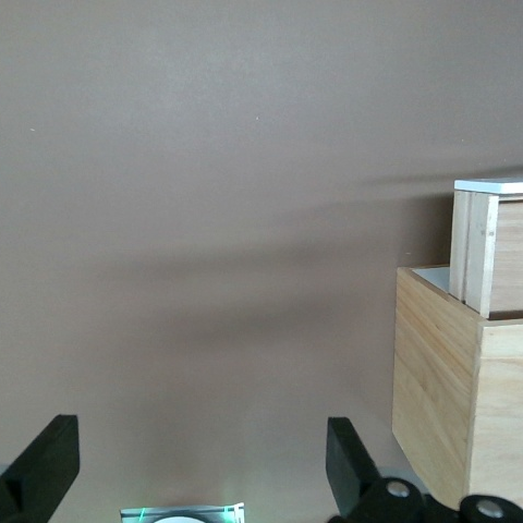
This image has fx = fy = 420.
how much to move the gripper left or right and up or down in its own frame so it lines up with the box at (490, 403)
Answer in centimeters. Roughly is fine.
Shift 24 centimeters to the right and 8 centimeters down.
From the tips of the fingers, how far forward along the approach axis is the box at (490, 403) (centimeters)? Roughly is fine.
Estimated 21 centimeters.
